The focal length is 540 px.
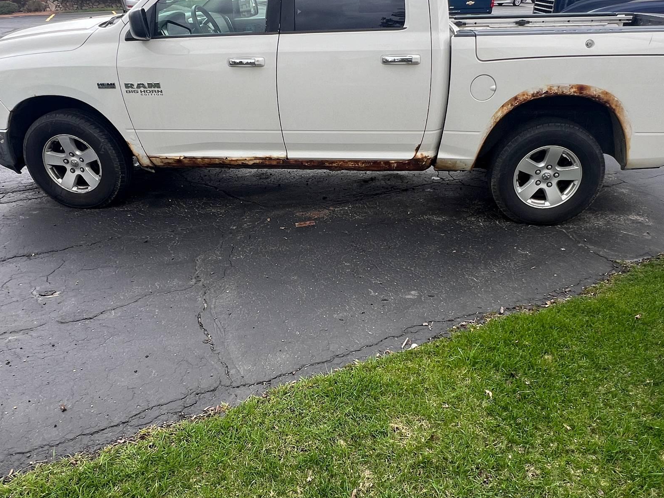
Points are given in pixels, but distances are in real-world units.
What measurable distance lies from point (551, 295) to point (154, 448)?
2.70 meters

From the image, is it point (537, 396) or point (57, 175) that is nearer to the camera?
point (537, 396)

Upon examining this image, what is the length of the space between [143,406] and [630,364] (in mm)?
2655

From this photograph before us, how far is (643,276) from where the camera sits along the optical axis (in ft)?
12.7

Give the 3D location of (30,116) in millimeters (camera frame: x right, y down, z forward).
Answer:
(-2697, -1192, 4978)

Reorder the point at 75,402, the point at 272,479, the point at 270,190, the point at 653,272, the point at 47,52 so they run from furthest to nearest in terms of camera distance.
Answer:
the point at 270,190 > the point at 47,52 > the point at 653,272 > the point at 75,402 > the point at 272,479

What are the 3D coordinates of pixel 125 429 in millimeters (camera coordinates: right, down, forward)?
(-1014, 893, 2746)

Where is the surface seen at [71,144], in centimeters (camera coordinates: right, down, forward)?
(-230, -92, 489)

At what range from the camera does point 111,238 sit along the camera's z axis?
15.3ft

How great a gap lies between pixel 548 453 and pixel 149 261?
316 cm

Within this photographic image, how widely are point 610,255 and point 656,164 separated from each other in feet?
2.86

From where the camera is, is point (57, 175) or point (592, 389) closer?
point (592, 389)

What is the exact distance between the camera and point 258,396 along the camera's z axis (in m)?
2.92

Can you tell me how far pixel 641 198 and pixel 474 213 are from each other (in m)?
1.84

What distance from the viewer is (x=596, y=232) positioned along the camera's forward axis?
15.1 feet

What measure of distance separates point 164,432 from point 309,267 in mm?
1765

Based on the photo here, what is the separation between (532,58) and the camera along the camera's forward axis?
13.3ft

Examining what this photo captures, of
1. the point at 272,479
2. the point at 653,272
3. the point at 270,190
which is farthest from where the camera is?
the point at 270,190

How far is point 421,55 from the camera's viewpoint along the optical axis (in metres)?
4.12

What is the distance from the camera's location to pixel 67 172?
501cm

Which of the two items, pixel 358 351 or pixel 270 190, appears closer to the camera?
pixel 358 351

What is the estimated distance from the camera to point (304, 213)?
5.05 m

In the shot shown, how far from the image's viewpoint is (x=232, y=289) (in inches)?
154
